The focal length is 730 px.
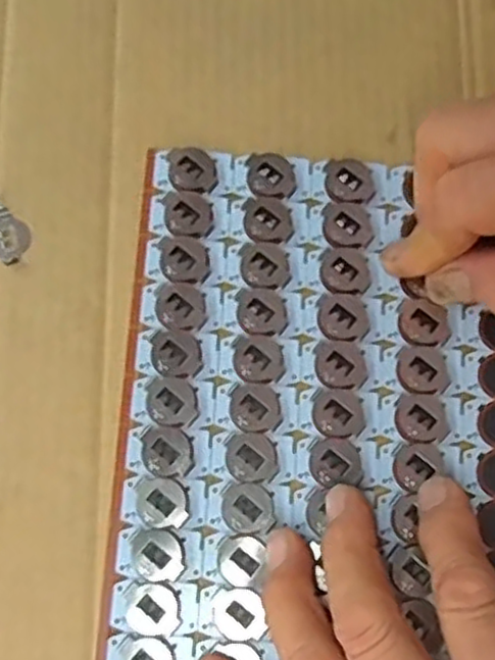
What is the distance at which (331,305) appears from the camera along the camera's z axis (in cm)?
27.0

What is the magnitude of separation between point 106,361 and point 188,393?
3.4cm

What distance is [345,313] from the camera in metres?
0.268

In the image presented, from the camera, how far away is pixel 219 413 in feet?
0.856

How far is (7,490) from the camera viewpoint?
0.259m

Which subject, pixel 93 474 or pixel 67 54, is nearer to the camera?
pixel 93 474

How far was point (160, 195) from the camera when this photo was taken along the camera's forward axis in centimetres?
28.7

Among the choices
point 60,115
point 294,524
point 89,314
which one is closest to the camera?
point 294,524

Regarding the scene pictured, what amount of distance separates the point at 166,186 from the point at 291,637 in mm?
171

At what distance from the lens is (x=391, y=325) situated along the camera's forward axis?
0.883 ft

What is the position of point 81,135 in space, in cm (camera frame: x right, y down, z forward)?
(-6.4, -7.4, 30.1)

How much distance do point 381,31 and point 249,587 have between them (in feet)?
0.744

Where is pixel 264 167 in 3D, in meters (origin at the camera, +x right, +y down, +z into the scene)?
(0.007, -0.060, 0.287)

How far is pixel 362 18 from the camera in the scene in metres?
0.315

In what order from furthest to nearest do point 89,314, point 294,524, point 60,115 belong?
point 60,115, point 89,314, point 294,524

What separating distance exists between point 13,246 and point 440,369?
0.167 meters

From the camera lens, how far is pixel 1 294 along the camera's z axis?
283 millimetres

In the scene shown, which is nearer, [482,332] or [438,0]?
[482,332]

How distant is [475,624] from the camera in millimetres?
192

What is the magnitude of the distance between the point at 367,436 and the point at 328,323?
0.044 metres

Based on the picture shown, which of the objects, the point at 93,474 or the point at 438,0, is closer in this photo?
the point at 93,474

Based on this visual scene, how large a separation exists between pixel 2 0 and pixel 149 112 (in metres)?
0.077

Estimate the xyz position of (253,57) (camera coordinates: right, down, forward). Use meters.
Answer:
(0.003, -0.108, 0.311)
